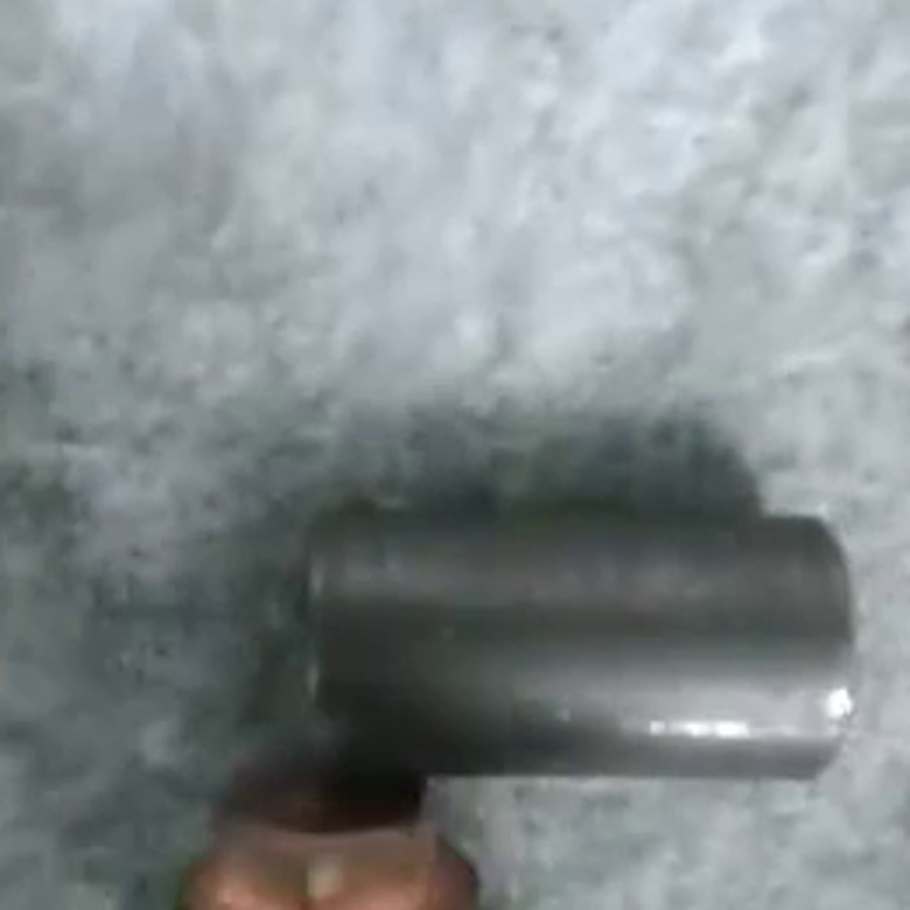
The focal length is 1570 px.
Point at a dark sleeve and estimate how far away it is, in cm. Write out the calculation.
Position in the image: (586, 645)
Opposite edges: (308, 638), (851, 644)
Span in pixels = sqrt((851 - 308)^2 + (644 - 638)^2) = 543 px
Real span: about 3.4 cm
Distance = focal length * real span / span in pixels = 1570 * 3.4 / 543 = 9.8 cm
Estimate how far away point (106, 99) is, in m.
0.097
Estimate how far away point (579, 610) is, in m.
0.098
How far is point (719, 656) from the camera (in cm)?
9.8
